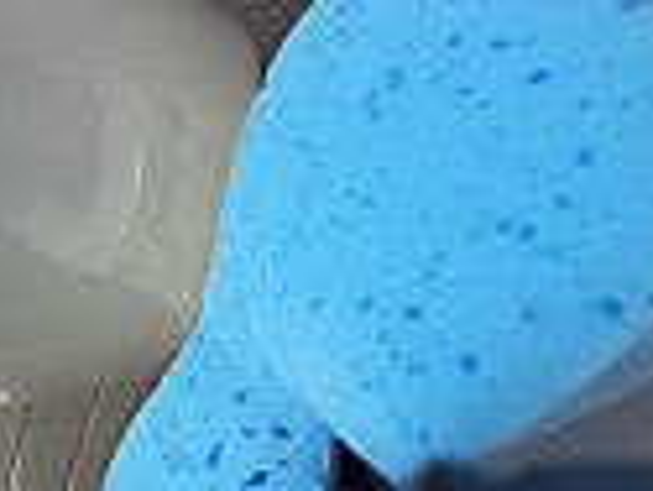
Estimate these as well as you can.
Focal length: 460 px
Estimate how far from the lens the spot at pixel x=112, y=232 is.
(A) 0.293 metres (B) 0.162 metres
(A)
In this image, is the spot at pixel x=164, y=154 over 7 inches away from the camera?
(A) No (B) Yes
(B)
